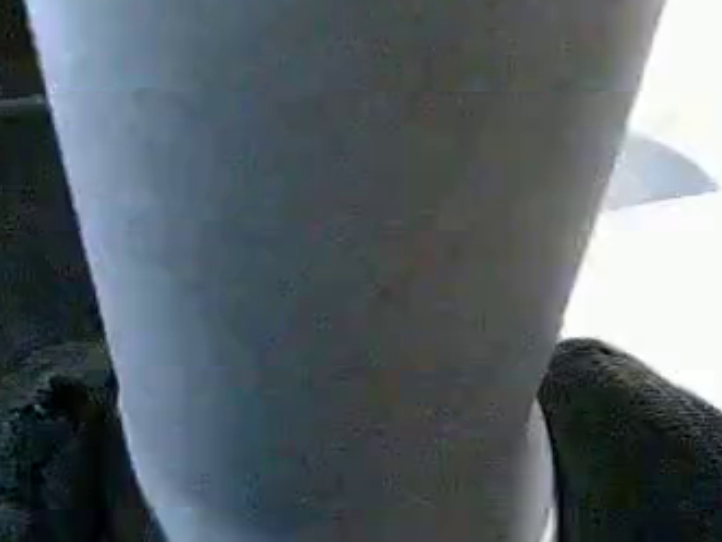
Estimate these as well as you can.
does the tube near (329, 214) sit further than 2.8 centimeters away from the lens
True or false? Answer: true
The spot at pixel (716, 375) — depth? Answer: 16.3 centimeters
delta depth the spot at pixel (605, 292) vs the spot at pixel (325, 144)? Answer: 11.7 centimeters
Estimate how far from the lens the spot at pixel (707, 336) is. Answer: 16.7 centimeters
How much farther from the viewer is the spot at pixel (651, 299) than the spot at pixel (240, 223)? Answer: 11.4 centimeters
